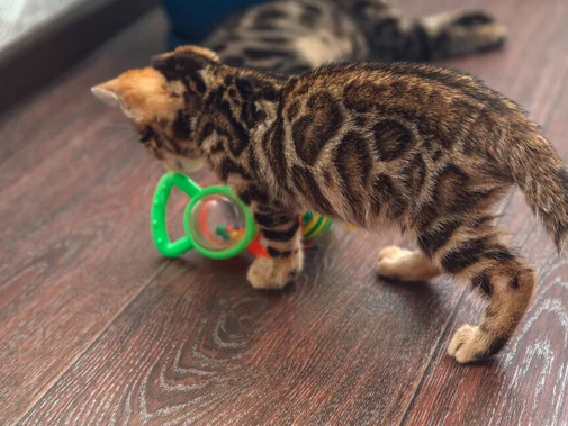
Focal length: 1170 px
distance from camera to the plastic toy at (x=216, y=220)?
88.3 centimetres or so.

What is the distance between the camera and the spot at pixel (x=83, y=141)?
104.5 centimetres from the camera.

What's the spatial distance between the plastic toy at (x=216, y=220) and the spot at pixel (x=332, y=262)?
It's about 9.2 centimetres.

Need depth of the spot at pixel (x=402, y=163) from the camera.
That's 74.8 centimetres.

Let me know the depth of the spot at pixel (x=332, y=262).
About 88.2 centimetres from the camera.

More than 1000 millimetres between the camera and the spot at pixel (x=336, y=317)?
no

